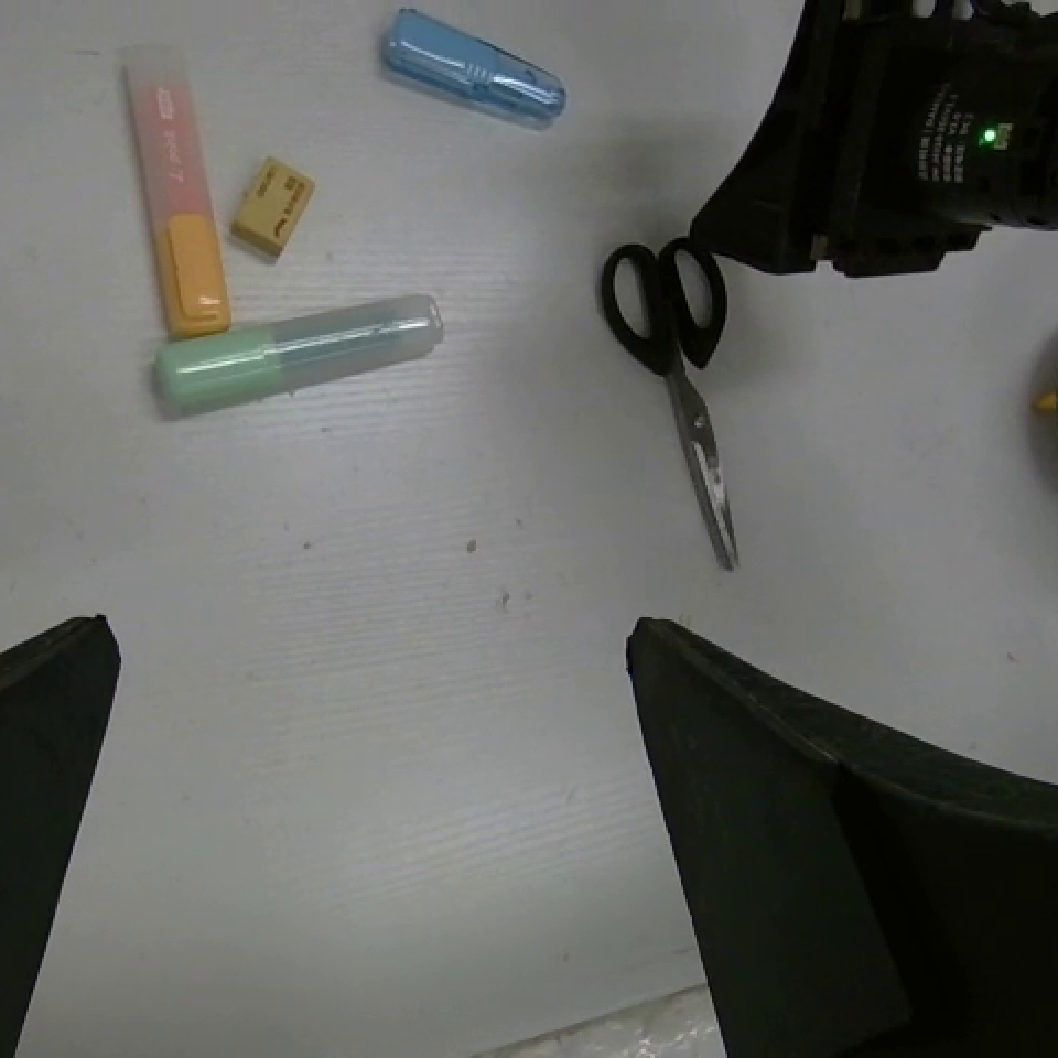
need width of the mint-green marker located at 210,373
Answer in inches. About 1.0 in.
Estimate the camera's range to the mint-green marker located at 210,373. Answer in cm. That's 32.3 cm.
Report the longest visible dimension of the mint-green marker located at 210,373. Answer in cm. About 11.7 cm.
